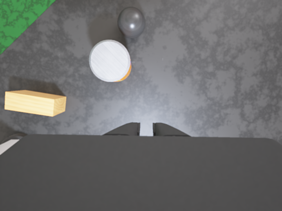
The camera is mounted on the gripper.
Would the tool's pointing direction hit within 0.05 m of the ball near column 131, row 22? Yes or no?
no
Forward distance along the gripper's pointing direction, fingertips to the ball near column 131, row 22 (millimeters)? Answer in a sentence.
The forward offset of the ball near column 131, row 22 from the gripper's fingertips along the approach axis is 224 mm.
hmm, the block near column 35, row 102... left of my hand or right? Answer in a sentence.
The block near column 35, row 102 lies to the gripper's left.
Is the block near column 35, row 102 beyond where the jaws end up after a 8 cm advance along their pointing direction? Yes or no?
yes
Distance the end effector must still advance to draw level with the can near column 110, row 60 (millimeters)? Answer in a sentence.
In the gripper's forward direction, the gap from the tips to the can near column 110, row 60 measures 154 mm.
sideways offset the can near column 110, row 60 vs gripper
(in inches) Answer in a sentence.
The arm's lateral step to align the jaws with the can near column 110, row 60 is 2.6 in to the left.
